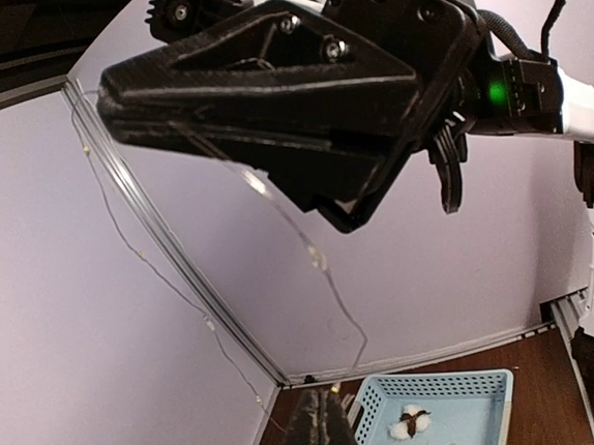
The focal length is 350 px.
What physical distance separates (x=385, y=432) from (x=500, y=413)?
24.0cm

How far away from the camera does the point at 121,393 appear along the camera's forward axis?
555 millimetres

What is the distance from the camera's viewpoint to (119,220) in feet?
2.323

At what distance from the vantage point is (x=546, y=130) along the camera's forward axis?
177 millimetres

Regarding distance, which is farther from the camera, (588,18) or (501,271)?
(501,271)

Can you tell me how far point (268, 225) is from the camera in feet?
2.283

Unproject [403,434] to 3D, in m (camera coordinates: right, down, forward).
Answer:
(0.192, 0.393, 0.544)

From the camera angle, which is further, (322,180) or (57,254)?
(57,254)

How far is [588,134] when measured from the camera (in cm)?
20.7

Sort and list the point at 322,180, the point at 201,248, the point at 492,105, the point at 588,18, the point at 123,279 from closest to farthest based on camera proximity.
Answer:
1. the point at 322,180
2. the point at 492,105
3. the point at 588,18
4. the point at 123,279
5. the point at 201,248

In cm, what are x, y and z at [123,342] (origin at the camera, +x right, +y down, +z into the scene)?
(-34.7, 23.5, 60.9)

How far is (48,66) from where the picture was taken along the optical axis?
2026 mm

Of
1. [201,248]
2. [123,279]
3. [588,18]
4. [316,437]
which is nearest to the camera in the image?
[316,437]

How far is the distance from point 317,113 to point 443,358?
761 mm

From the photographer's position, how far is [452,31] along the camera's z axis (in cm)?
8.1

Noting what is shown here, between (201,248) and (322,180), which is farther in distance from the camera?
(201,248)

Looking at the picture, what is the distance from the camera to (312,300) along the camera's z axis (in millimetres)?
761

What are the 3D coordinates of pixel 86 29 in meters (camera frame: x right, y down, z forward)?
(-1.695, -1.526, 2.147)

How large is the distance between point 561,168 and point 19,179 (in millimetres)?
985

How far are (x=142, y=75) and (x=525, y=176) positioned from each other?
23.78 inches

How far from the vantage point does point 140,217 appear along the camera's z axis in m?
0.759

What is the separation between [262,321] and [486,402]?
1.802ft

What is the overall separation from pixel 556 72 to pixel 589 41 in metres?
0.405
